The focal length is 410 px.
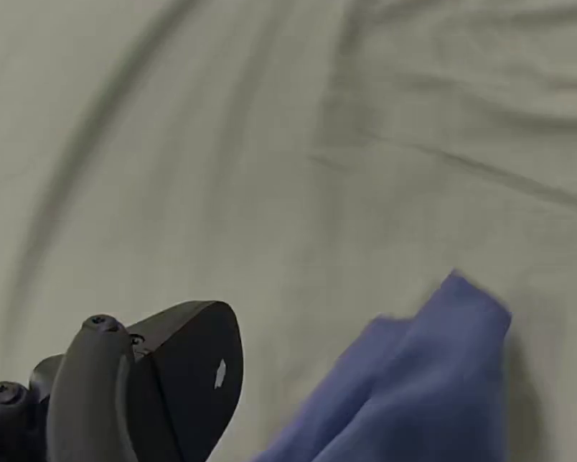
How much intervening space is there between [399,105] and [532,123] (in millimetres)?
74

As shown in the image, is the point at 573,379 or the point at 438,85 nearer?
the point at 573,379

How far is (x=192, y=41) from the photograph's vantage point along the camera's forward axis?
28.0 centimetres

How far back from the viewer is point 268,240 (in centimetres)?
20.2

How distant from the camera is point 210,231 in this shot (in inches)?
8.42

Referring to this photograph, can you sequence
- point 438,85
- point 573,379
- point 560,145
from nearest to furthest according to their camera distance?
point 573,379 → point 560,145 → point 438,85

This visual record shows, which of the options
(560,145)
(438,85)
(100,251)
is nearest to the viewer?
(560,145)

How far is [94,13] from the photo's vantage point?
34.7 centimetres

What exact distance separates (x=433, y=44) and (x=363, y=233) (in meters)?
0.126

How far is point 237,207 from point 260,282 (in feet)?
0.138

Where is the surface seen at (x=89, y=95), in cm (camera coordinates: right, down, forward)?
(-16.1, -9.2, 29.1)

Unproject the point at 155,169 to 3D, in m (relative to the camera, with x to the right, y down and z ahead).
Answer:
(-0.081, -0.032, 0.241)

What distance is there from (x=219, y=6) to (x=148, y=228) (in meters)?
0.181

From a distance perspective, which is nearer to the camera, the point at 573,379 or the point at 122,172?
the point at 573,379

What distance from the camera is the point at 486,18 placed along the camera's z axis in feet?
0.692

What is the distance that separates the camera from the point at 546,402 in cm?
13.8

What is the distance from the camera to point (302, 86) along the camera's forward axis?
23.1 centimetres

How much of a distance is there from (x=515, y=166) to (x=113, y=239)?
22.2 cm

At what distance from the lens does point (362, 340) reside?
165 mm

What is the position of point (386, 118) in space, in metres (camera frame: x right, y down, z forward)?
(0.051, -0.059, 0.206)

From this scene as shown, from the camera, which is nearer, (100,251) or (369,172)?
(369,172)

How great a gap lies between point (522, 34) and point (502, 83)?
0.150ft

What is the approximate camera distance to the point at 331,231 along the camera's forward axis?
0.636 feet
